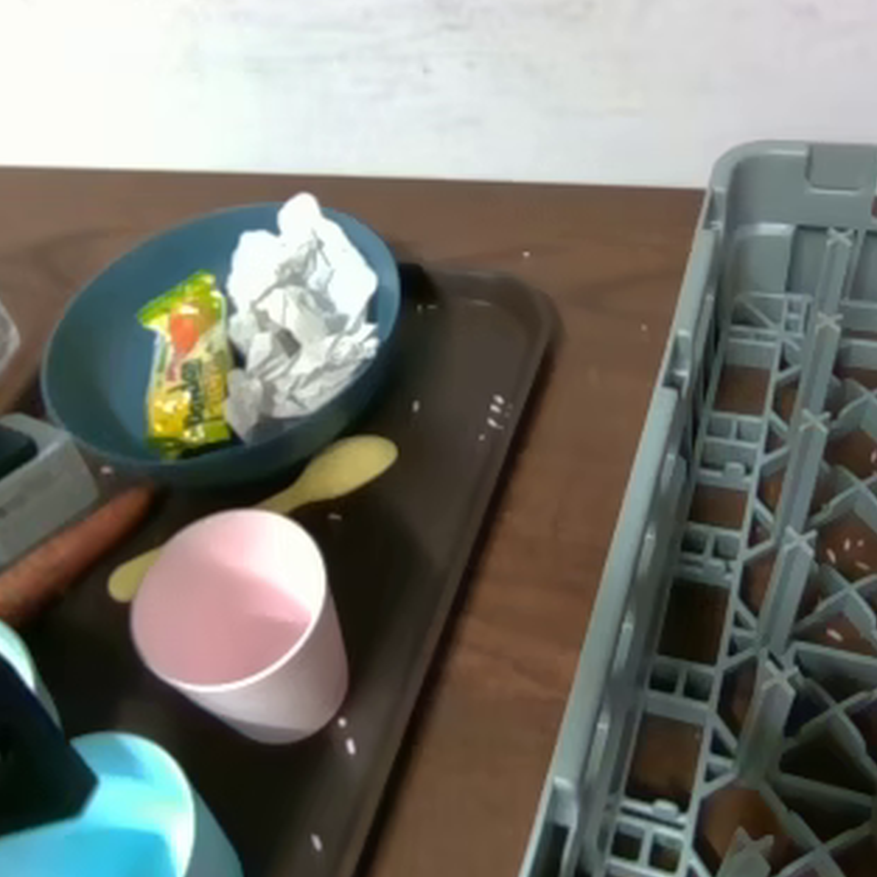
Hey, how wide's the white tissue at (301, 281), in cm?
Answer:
Close to 7.3 centimeters.
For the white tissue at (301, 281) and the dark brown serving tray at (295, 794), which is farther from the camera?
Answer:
The white tissue is the farther one.
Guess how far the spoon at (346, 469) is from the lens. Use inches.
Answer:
Around 18.4 inches.
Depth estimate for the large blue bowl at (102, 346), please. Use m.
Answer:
Its depth is about 0.531 meters.
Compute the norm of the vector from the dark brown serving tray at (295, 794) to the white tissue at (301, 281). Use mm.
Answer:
roughly 270 millimeters
